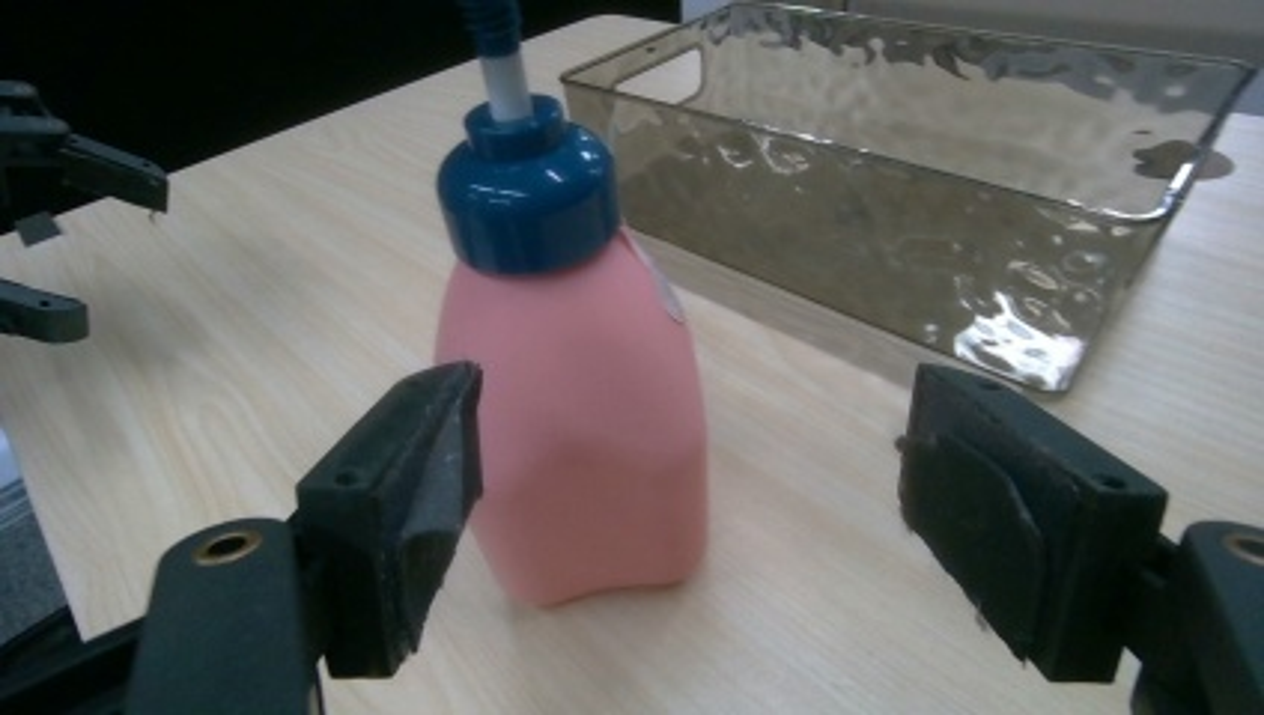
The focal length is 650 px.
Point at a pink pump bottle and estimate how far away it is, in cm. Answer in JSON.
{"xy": [558, 317], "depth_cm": 13.8}
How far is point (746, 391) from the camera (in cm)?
26.0
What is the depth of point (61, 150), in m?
0.284
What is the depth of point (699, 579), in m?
0.202
